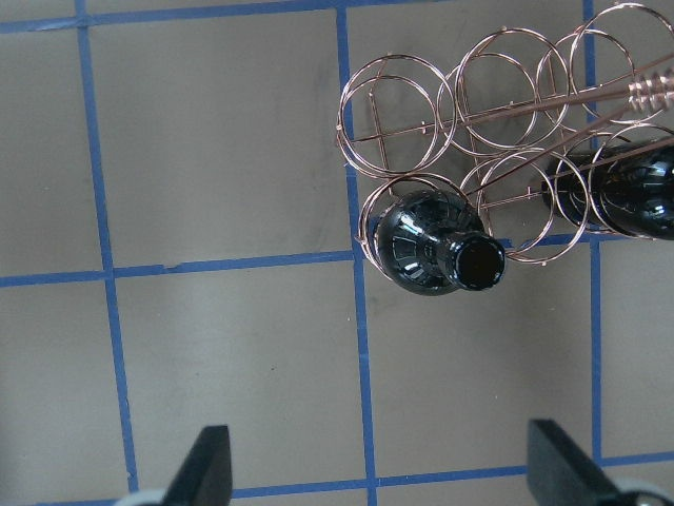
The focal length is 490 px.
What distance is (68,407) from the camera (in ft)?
1.61

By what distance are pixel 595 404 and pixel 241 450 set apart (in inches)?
14.59

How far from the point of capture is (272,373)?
0.49m

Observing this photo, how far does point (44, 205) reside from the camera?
0.47m

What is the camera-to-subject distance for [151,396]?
1.618ft

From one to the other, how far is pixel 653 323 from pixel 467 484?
255 mm

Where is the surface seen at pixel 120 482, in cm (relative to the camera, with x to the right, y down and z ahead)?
(-23.0, 24.0, 50.2)

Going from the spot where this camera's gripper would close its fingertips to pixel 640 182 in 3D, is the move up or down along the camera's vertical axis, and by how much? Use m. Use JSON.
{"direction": "up", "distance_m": 0.105}

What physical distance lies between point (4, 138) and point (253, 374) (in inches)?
13.01

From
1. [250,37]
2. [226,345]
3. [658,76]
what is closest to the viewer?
[658,76]

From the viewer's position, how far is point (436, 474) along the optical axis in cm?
51.0

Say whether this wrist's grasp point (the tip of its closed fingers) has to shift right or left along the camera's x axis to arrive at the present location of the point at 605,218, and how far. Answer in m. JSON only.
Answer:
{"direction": "right", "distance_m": 0.189}

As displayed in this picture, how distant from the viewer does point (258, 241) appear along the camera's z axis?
480 millimetres

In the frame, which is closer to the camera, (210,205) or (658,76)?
(658,76)

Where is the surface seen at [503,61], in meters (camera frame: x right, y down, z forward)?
(0.155, -0.181, 0.469)

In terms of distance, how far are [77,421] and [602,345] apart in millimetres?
543

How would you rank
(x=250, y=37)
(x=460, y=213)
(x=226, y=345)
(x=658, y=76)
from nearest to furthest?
1. (x=658, y=76)
2. (x=460, y=213)
3. (x=250, y=37)
4. (x=226, y=345)

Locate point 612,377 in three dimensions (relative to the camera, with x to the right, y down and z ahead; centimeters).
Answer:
(27.9, 13.3, 50.3)

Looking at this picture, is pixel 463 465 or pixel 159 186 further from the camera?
pixel 463 465

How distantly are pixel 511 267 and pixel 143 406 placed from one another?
39.7cm

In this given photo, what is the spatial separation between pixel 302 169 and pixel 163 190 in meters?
0.14

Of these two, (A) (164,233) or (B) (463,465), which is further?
(B) (463,465)

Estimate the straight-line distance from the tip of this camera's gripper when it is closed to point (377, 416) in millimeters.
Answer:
360

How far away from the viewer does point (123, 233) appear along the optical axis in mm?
475

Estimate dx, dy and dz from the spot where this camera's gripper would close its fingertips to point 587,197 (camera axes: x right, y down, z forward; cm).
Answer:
(17.4, -10.0, 20.9)

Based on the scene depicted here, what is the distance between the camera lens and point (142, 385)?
19.35 inches

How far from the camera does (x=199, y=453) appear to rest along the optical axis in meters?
0.12
